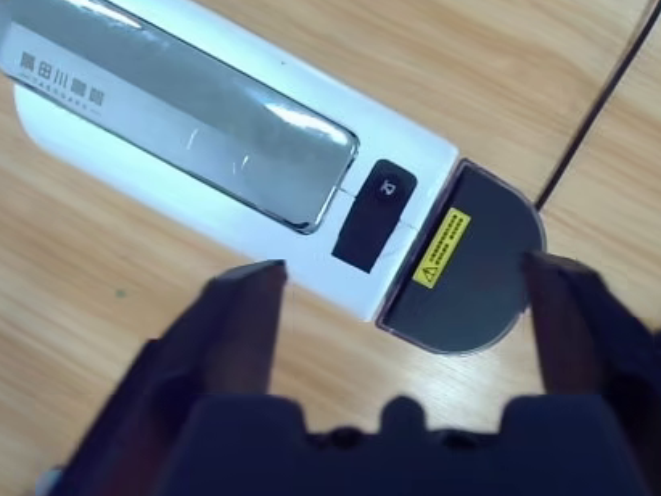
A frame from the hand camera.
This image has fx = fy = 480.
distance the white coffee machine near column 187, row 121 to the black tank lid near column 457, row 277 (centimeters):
15.0
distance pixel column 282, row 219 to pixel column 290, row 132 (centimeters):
3.7
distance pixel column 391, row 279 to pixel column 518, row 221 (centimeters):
8.9
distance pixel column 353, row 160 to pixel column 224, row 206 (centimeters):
6.2
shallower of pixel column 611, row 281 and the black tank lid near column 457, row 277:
black tank lid near column 457, row 277
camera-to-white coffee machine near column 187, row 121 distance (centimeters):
22.1
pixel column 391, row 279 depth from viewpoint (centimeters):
21.3
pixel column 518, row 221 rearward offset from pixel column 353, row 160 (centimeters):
4.0
